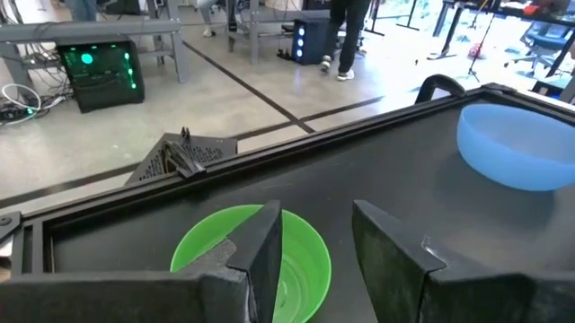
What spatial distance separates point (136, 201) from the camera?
31.4 centimetres

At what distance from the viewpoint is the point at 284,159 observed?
0.403 metres

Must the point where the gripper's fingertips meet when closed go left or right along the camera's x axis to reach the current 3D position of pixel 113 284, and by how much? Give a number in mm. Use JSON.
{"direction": "left", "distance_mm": 32}

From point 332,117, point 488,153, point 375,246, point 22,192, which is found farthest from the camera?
point 332,117

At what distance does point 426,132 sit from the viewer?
19.96 inches

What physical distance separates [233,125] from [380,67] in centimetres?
169.9

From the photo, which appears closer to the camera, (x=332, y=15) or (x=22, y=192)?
(x=22, y=192)

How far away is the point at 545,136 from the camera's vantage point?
43.3 centimetres

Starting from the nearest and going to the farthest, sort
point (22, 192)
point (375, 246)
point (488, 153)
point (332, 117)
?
1. point (375, 246)
2. point (488, 153)
3. point (22, 192)
4. point (332, 117)

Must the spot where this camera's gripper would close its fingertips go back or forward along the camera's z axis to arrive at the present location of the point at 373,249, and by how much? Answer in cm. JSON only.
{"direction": "back", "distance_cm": 2.5}

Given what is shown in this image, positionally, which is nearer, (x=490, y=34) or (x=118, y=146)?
(x=118, y=146)

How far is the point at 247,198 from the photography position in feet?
1.088

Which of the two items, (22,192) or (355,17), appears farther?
(355,17)

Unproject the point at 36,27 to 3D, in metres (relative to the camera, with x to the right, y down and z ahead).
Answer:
(-1.291, -0.693, 1.467)

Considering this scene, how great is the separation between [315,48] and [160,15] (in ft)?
3.915

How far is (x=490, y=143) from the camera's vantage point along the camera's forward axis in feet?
1.203

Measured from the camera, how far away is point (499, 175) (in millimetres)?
385

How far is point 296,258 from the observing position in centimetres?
25.5

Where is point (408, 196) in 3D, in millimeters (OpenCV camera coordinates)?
(145, 40, 358)

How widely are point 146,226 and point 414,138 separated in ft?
1.360

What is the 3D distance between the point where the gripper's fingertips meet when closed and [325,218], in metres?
0.212

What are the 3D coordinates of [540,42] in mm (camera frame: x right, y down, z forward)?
(2139, -1037, 2469)

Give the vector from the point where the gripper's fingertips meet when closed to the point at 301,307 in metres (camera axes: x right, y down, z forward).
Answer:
(-0.002, 0.092, 0.115)

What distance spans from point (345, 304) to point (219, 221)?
124mm

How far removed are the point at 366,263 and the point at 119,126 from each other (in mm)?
1776

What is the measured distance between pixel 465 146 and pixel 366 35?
10.715 ft

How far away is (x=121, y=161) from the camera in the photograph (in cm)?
133.0
